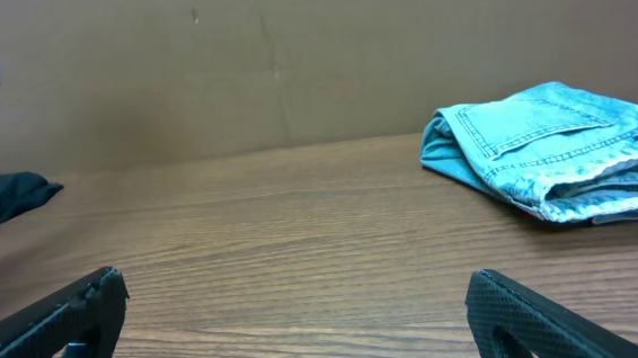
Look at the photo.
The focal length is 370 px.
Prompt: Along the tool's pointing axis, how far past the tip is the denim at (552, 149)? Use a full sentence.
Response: The fingertips would draw level with the denim at (552, 149) after a forward move of 10.9 inches.

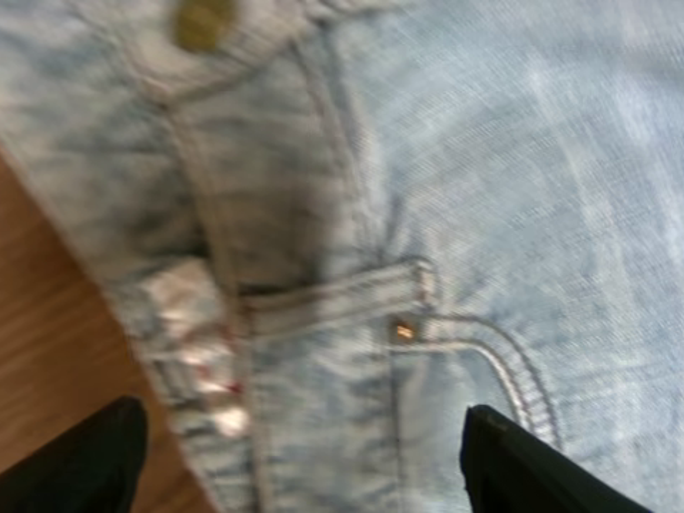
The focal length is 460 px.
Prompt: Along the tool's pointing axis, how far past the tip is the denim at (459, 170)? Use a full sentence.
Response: The fingertips would draw level with the denim at (459, 170) after a forward move of 2.3 inches.

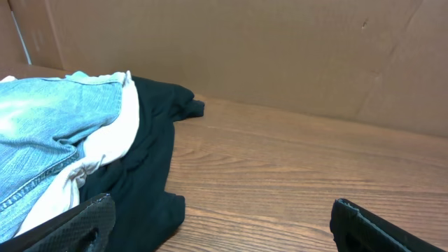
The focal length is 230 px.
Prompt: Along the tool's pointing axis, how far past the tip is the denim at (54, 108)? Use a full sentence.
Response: The fingertips would draw level with the denim at (54, 108) after a forward move of 9.8 inches.

